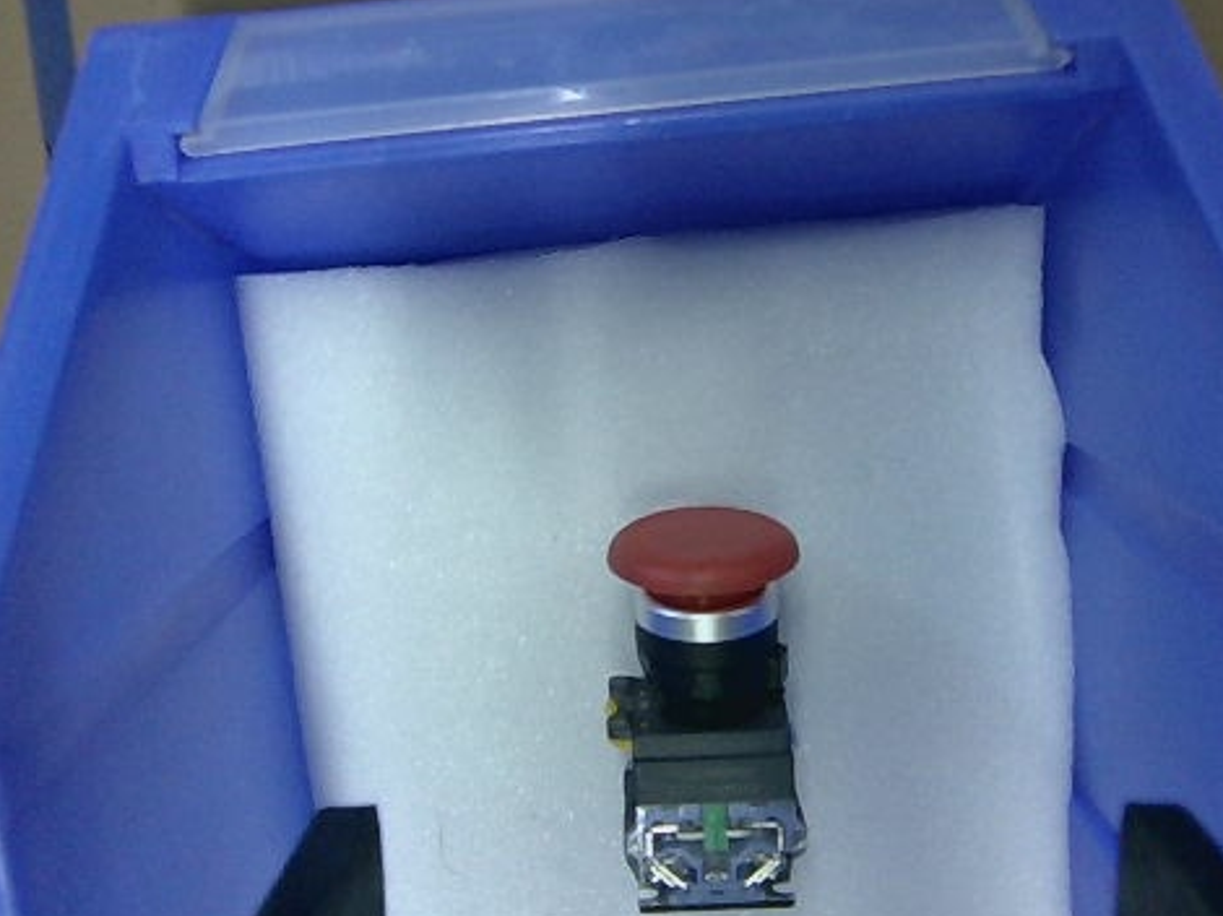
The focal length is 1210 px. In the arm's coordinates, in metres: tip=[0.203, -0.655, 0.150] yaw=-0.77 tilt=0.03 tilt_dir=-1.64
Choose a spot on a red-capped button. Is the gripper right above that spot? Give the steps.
Red-capped button: at (698, 558)
Spot straight below the gripper: (727, 641)
Error right in the picture: about -0.005 m
Error up in the picture: about 0.016 m
Picture right, in the arm's axes = (cos(yaw), sin(yaw)) = (cos(-0.77), sin(-0.77)) = (0.718, -0.696)
Picture up, in the arm's axes = (-sin(yaw), cos(yaw)) = (0.696, 0.718)
Move = error right * picture right + error up * picture up = -0.005 * (0.718, -0.696) + 0.016 * (0.696, 0.718) = (0.008, 0.015) m
New position = tip + move = (0.203, -0.655) + (0.008, 0.015) = (0.211, -0.640) m
Distance to move = sqrt(0.008^2 + 0.015^2) = 0.017 m
Lined up (within 0.02 m)? 0.017 < 0.02, so yes
